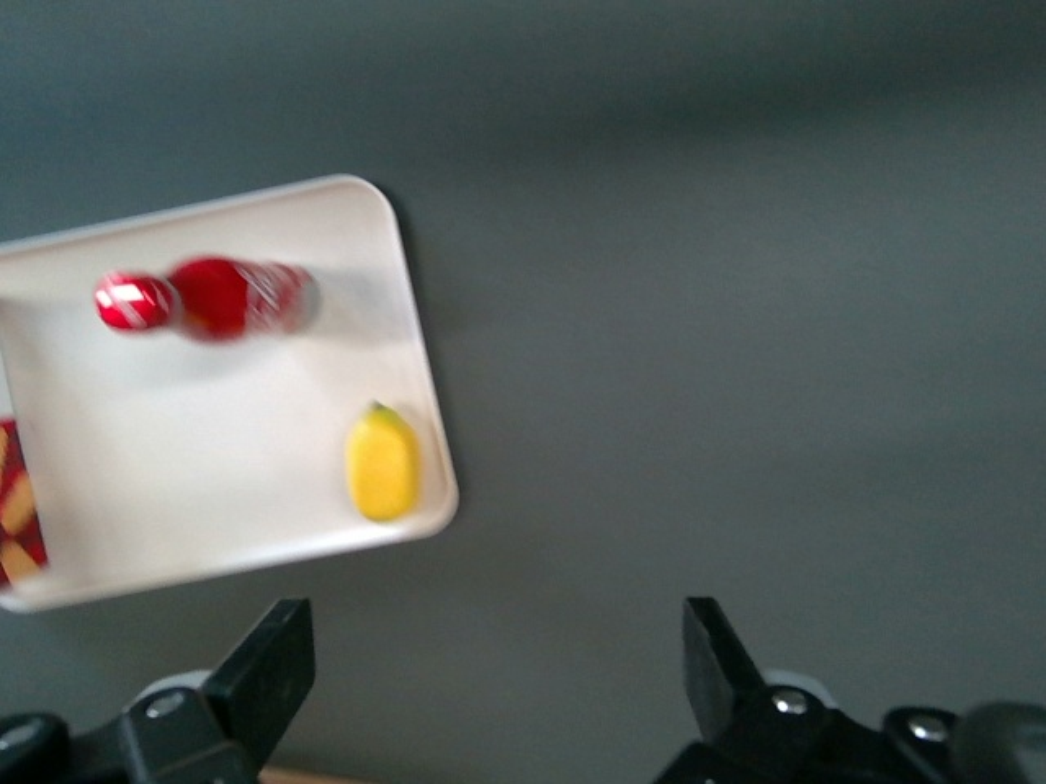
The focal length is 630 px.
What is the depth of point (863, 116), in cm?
44.0
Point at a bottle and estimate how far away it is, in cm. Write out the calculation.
Location: (216, 298)
Endpoints: (205, 257), (205, 340)
Apparent span = 340 - 257 = 83 px
Actual span ≈ 4.5 cm
Depth = focal length · actual span / apparent span = 630 · 4.5 / 83 = 34.2 cm
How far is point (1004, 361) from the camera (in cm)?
46.7
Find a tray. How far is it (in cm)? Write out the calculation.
Location: (187, 461)
Endpoints: (18, 424), (423, 348)
Apparent span = √((423 - 18)² + (424 - 348)²) = 412 px
Actual span ≈ 31.0 cm
Depth = focal length · actual span / apparent span = 630 · 31.0 / 412 = 47.4 cm
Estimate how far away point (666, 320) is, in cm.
45.9
